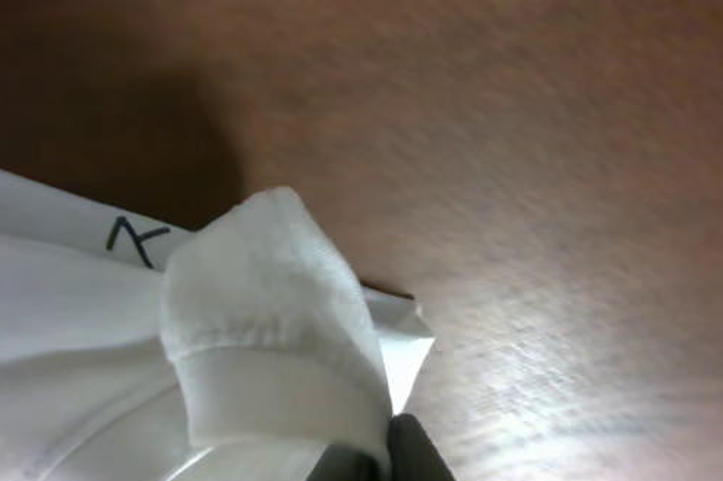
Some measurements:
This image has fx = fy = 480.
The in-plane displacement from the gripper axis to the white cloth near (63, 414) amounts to 3.6 inches to the left and 1.0 inches down.
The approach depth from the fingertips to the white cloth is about 1.3 inches.
